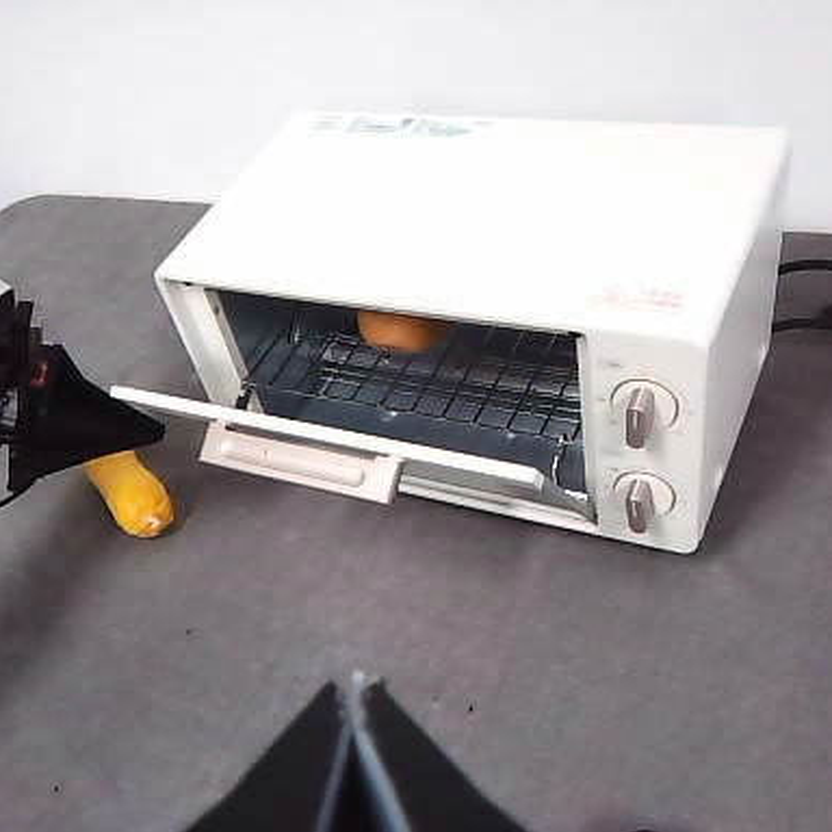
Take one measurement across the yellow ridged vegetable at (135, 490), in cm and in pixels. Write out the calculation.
Actual span ~ 4.3 cm
Edges: (109, 507), (157, 477)
Span in the image = sqrt((157 - 109)**2 + (507 - 477)**2) = 57 px
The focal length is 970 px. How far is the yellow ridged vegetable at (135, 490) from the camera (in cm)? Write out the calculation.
Distance from the camera = focal length * actual span / span in the image = 970 * 4.3 / 57 = 73.2 cm
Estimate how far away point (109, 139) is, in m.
1.067
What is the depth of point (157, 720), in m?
0.658
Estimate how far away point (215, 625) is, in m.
0.699
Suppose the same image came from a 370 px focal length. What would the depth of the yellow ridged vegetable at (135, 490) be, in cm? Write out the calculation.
Distance from the camera = focal length * actual span / span in the image = 370 * 4.3 / 57 = 27.9 cm
